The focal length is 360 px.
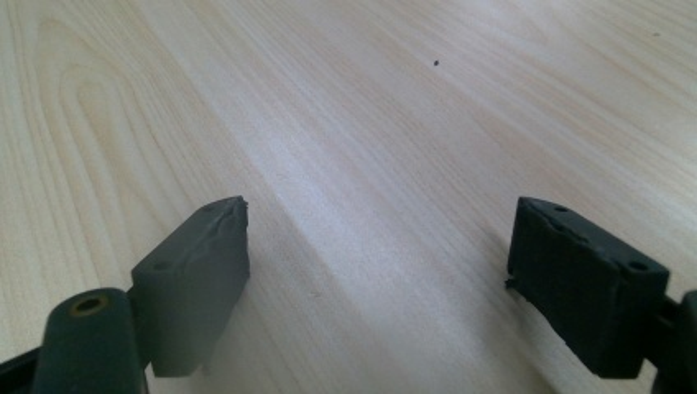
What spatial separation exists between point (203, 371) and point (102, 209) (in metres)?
0.06

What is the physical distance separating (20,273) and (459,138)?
14.3 cm

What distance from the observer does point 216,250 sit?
0.239ft

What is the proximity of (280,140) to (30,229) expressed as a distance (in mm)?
82

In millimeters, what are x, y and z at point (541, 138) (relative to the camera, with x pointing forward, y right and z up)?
(127, 69, 21)

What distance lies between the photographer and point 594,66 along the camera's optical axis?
0.478 ft

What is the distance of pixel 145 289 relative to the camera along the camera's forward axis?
0.196ft

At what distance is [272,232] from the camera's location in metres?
0.11

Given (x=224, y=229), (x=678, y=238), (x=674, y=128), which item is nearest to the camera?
(x=224, y=229)

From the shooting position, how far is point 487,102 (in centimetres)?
13.6

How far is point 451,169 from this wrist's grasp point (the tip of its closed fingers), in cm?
3.1

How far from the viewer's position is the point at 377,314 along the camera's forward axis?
0.10 meters

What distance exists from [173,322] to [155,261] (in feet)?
0.04

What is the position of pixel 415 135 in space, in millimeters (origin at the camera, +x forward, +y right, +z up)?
(128, 24, 22)

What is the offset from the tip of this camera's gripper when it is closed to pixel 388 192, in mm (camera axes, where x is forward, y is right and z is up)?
(4, 4, 8)

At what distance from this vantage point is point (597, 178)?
0.12m

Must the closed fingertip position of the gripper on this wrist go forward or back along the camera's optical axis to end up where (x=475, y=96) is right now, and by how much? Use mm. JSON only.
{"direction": "forward", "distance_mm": 25}

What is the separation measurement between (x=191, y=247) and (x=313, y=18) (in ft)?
0.43

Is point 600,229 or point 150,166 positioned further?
point 150,166

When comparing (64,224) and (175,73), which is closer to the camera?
(64,224)

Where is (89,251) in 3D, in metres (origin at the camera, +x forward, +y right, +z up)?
(0.106, -0.077, -0.017)

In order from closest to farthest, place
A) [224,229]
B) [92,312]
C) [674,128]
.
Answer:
[92,312] → [224,229] → [674,128]

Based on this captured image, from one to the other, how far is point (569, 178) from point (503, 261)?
1.60 inches

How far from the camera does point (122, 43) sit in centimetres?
15.2

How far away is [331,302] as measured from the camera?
99 millimetres

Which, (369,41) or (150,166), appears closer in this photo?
(150,166)

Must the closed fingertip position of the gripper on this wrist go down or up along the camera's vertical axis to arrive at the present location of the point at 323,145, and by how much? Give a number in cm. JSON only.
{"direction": "up", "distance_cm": 2.5}
